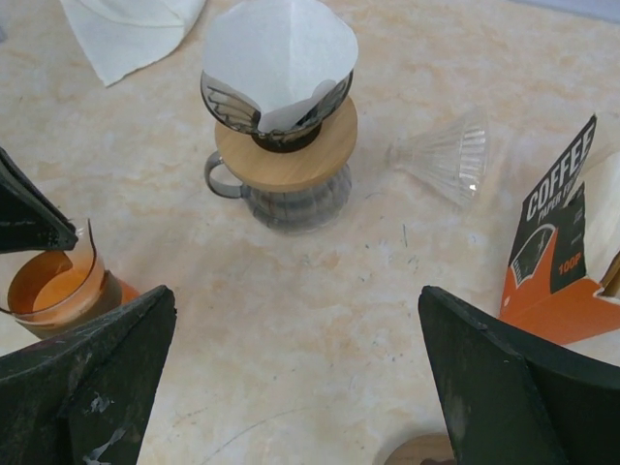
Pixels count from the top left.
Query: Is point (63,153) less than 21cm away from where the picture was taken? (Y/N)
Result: N.
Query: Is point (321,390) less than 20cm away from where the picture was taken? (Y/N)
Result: N.
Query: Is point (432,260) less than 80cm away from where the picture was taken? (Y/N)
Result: Y.
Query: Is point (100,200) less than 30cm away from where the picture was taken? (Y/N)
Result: N.
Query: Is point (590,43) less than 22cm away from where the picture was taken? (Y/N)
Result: N.
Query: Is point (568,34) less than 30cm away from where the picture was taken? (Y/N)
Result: N.
